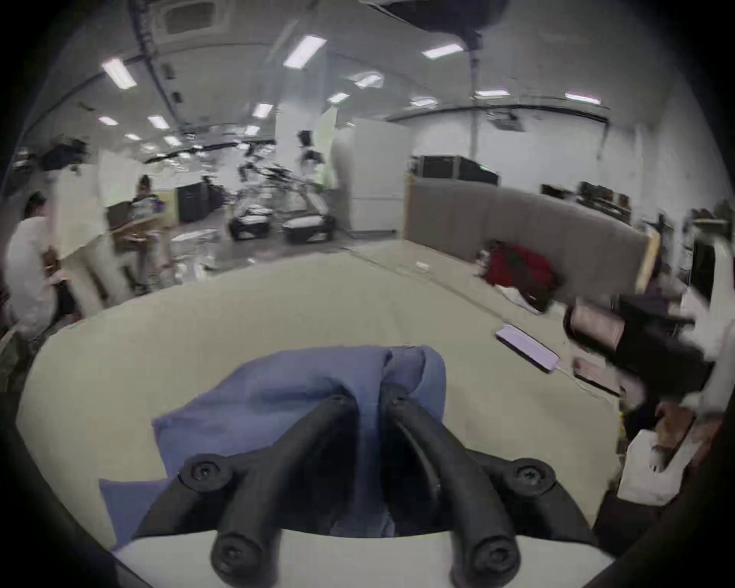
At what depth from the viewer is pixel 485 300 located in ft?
1.928

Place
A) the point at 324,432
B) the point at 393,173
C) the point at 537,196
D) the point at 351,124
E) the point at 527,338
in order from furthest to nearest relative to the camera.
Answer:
1. the point at 393,173
2. the point at 351,124
3. the point at 537,196
4. the point at 527,338
5. the point at 324,432

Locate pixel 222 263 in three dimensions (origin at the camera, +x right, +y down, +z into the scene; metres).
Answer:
(-1.672, -0.360, 2.126)

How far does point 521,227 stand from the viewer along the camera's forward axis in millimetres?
641

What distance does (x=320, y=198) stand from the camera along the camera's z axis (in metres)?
2.712

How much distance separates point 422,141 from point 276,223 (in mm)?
5678

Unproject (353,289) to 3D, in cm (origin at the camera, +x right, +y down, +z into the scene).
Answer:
(-4.1, -1.4, 62.2)

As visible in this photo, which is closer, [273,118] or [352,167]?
[352,167]

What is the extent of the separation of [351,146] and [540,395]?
316.2 centimetres

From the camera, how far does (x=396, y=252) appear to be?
93.4 cm

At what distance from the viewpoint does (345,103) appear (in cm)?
500.4

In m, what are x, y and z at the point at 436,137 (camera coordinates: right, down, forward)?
(2.151, -4.923, 5.477)

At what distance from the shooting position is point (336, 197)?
3.197 m

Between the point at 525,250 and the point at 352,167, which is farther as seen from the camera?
the point at 352,167

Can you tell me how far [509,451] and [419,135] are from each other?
8.101 meters

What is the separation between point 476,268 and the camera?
733 mm

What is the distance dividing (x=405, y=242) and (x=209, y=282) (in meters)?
0.910

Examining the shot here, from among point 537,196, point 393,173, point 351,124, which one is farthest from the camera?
point 393,173

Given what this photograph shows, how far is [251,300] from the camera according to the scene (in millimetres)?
547

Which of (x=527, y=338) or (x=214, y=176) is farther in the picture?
(x=214, y=176)

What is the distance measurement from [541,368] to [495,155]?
688.2 cm

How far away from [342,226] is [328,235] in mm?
566

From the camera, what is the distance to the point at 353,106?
5185mm
